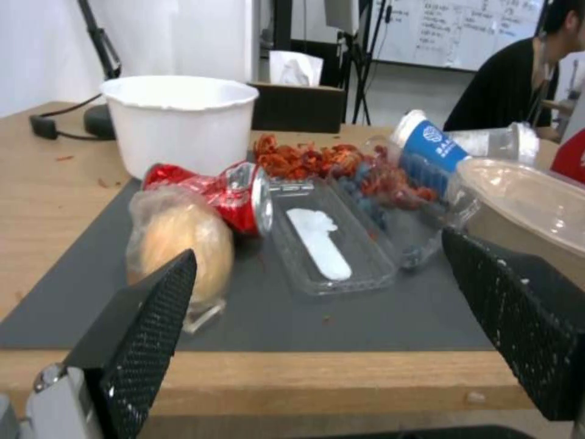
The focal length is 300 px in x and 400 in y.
Query: What is the depth value of the spot at <471, 285>?
Result: 0.103m
Query: What is the depth value of the crushed red can at <228, 192>?
Result: 0.303m
Query: What is the depth value of the spot at <231, 239>?
Result: 0.271m
Query: What is the depth value of the spot at <515, 46>?
Result: 1.640m
